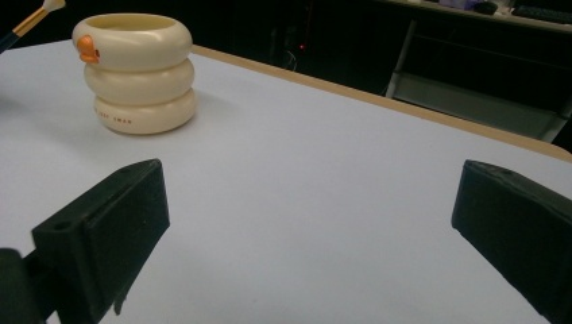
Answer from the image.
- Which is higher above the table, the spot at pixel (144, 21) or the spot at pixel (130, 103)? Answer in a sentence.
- The spot at pixel (144, 21) is higher.
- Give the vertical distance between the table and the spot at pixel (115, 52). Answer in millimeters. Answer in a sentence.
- It's 84 mm up.
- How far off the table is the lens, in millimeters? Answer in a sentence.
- The camera is at 164 mm.
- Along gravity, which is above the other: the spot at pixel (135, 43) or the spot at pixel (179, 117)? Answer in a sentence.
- The spot at pixel (135, 43) is higher.
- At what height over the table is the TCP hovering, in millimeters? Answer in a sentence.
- The tips are 92 mm up.
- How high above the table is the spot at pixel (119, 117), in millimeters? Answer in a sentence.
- It's 23 mm up.
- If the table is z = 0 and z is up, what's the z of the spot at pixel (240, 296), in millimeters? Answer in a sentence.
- It's 0 mm up.
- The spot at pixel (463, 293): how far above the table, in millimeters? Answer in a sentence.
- Its height is 0 mm.
